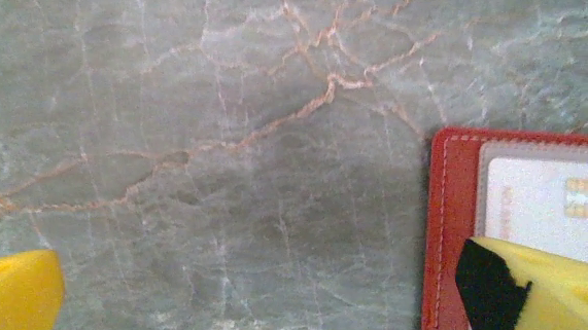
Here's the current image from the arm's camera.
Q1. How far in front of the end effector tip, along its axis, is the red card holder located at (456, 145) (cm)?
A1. 4.3 centimeters.

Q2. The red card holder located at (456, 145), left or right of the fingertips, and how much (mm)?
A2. 63 millimeters to the right.

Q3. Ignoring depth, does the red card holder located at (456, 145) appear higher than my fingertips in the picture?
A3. Yes.

